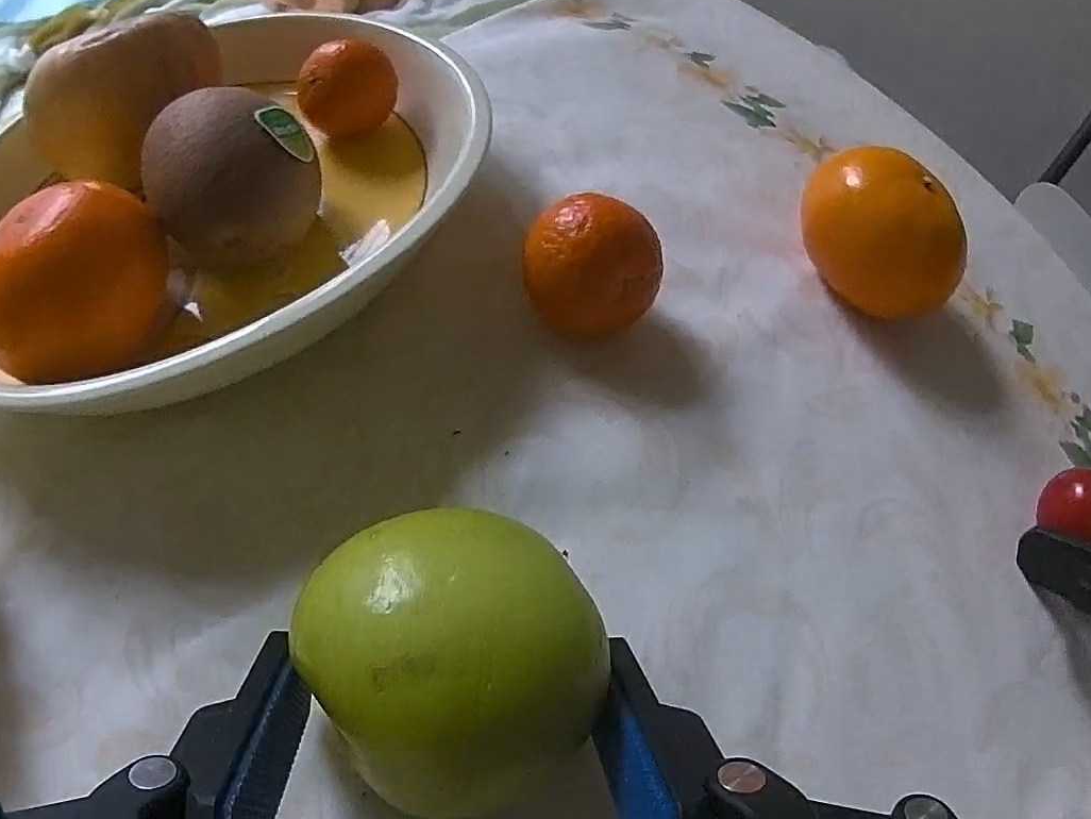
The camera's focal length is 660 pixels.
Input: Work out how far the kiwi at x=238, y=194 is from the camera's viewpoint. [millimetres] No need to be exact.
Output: 146
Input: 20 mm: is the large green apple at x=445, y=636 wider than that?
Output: yep
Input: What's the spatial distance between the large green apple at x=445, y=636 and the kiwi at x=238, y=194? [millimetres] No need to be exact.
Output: 122
